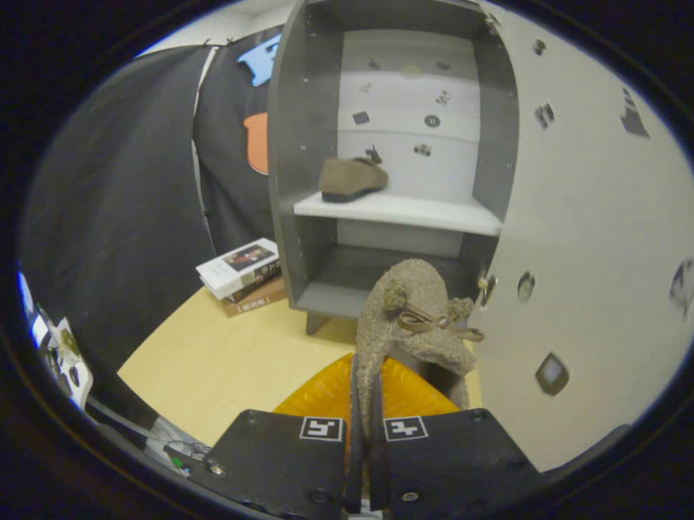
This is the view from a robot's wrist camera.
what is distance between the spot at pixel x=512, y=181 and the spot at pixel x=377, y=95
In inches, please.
15.5 inches

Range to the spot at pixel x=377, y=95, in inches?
17.1 inches

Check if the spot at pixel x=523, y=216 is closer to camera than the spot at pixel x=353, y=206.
Yes

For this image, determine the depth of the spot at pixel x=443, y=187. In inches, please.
20.2 inches

